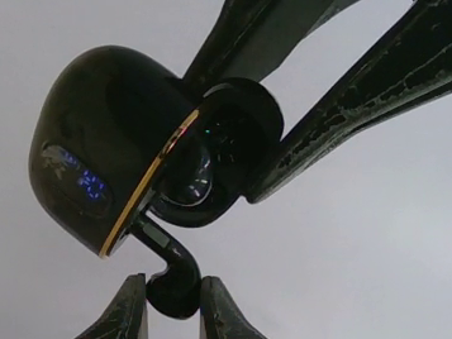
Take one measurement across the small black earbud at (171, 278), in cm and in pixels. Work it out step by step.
Actual span ≈ 2.5 cm
Edge pixels: (159, 226), (181, 319)
Span in pixels = sqrt((181 - 159)^2 + (319 - 226)^2) = 96 px
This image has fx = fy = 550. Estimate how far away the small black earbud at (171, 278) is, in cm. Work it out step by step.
Depth = focal length * actual span / span in pixels = 550 * 2.5 / 96 = 14.3 cm
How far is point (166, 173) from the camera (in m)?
0.12
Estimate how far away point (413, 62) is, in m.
0.12
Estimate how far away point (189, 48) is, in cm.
58.9
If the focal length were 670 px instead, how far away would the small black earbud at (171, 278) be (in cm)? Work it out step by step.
Depth = focal length * actual span / span in pixels = 670 * 2.5 / 96 = 17.4 cm
